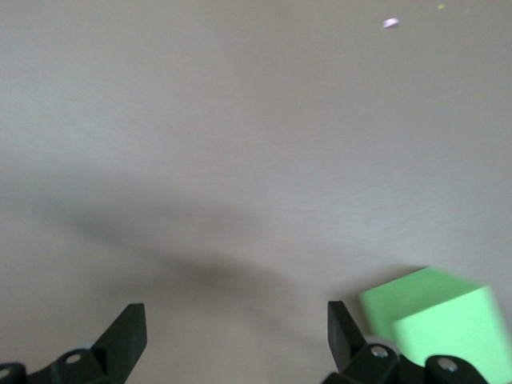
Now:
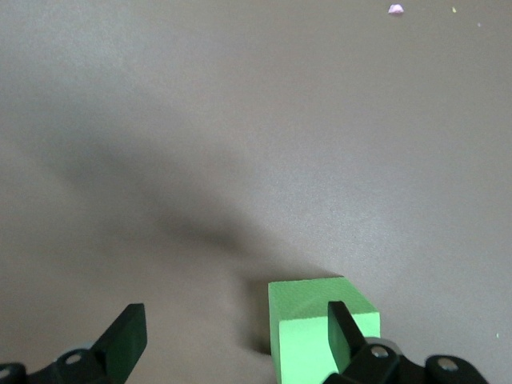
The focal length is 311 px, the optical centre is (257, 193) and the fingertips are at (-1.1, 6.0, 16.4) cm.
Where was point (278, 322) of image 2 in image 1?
[391, 324]
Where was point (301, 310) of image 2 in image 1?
[408, 307]
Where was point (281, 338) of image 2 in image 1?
[403, 336]
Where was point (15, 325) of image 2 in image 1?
out of view
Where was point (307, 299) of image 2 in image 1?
[406, 296]
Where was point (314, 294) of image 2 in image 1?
[410, 290]
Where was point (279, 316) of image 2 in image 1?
[388, 318]
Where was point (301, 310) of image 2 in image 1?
[407, 307]
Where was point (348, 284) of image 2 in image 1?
[437, 272]
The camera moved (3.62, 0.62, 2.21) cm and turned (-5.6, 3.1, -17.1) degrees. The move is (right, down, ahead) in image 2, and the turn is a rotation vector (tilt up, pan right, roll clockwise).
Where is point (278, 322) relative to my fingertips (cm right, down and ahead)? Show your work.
Match in image 1: (391, 324)
Lens distortion: small
With the camera's turn undone = (391, 324) rotated by (5.6, -3.1, 17.1) degrees = (330, 317)
Parallax in x = 330 - 278 = 52 px
Pixels from centre = 330 - 257 = 73 px
Depth = (focal length × move right - pixels from centre × move ahead) / parallax = (311 × 3.62 - 73 × 2.21) / 52 = (1125.82 - 161.33) / 52 = 964.49 / 52 = 18.5 cm
Right of the camera = (x - centre x) × depth / focal length = (278 - 257) × 18.5 / 311 = 1.2 cm
Down from the camera = (y - centre y) × depth / focal length = (322 - 193) × 18.5 / 311 = 7.7 cm
Offset = (right, down, depth) - fingertips = (1.2, 7.7, 18.5) - (-1.1, 6.0, 16.4) = (2.3, 1.7, 2.1) cm
Would closing now pinch that exact spot? no
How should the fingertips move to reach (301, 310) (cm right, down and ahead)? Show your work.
Match in image 1: (408, 307)
Lens distortion: small
With the camera's turn undone = (408, 307) rotated by (5.6, -3.1, 17.1) degrees = (350, 306)
Parallax in x = 350 - 301 = 49 px
Pixels from centre = 350 - 257 = 93 px
Depth = (focal length × move right - pixels from centre × move ahead) / parallax = (311 × 3.62 - 93 × 2.21) / 49 = (1125.82 - 205.53) / 49 = 920.29 / 49 = 18.8 cm
Right of the camera = (x - centre x) × depth / focal length = (301 - 257) × 18.8 / 311 = 2.7 cm
Down from the camera = (y - centre y) × depth / focal length = (310 - 193) × 18.8 / 311 = 7.1 cm
Offset = (right, down, depth) - fingertips = (2.7, 7.1, 18.8) - (-1.1, 6.0, 16.4) = (3.8, 1.1, 2.4) cm
Would closing now pinch that exact spot? no
